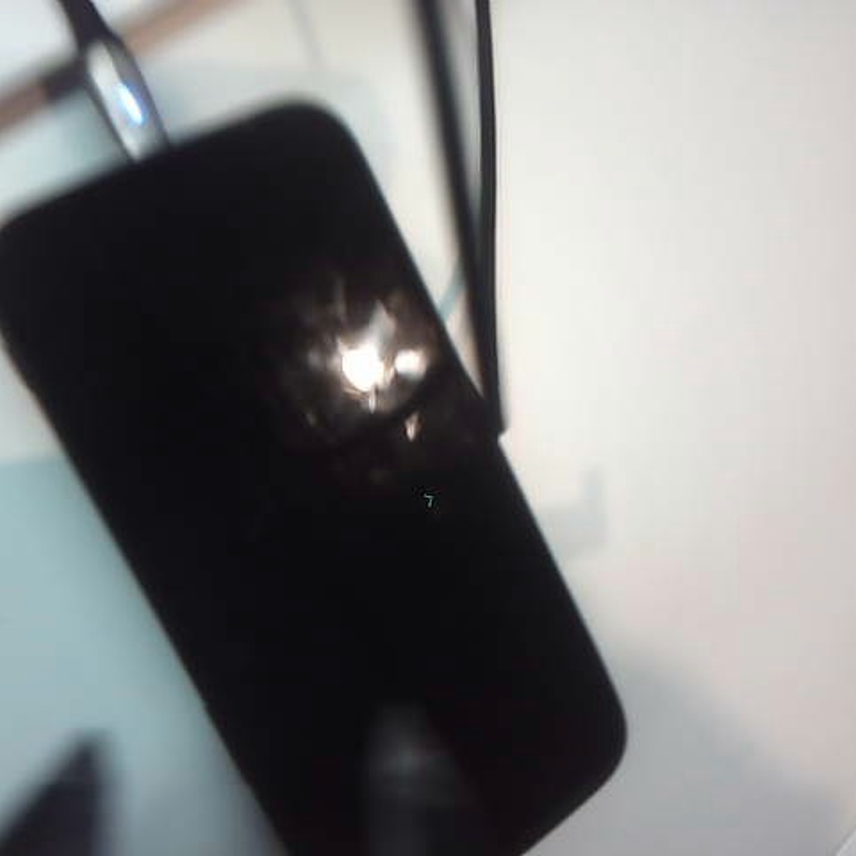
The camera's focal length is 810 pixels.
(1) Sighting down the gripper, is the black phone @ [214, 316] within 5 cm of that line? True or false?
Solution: True.
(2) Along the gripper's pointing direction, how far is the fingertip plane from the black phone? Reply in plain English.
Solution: Around 7.9 cm to go.
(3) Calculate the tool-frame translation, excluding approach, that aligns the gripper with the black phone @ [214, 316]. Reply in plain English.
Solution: Go 1.3 cm left and 2.4 cm up.
